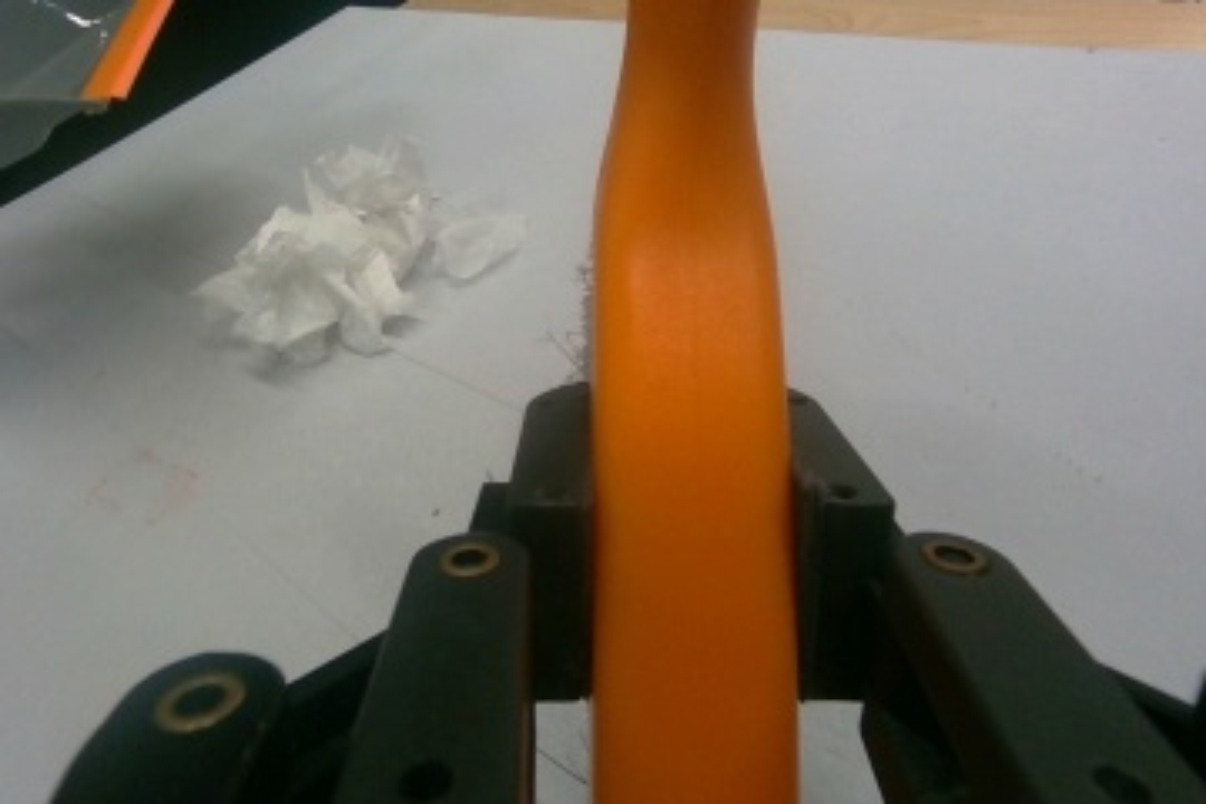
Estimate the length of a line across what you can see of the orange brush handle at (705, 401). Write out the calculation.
Physical size ≈ 2.2 cm
Edge pixels: (597, 401), (785, 401)
Size in the image = 785 − 597 = 188 px
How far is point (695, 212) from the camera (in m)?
0.091
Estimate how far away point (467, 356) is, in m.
0.288
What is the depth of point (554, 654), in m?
0.079
